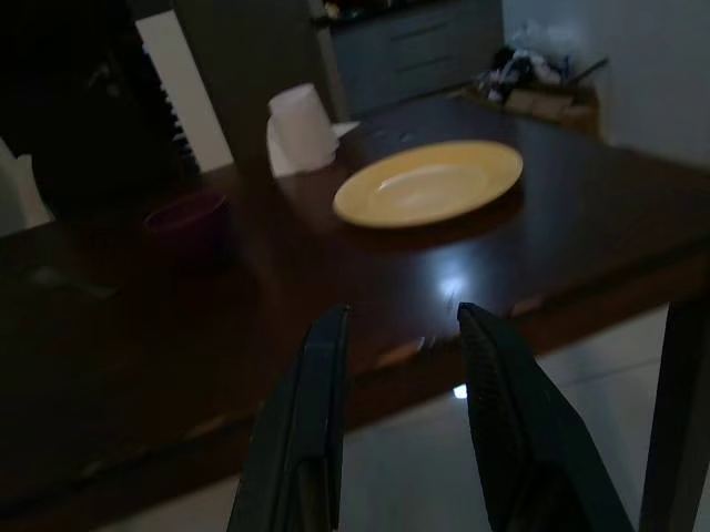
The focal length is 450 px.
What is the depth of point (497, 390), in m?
0.077
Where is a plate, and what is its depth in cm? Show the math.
Pixel: (433, 183)
Edge pixels: (334, 208), (522, 161)
Size in the image = sqrt((522 - 334)^2 + (208 - 161)^2) = 194 px
Physical size ≈ 19.1 cm
Distance = focal length * physical size / size in the image = 450 * 19.1 / 194 = 44.3 cm
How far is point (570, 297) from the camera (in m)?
0.290
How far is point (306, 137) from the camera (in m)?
0.675
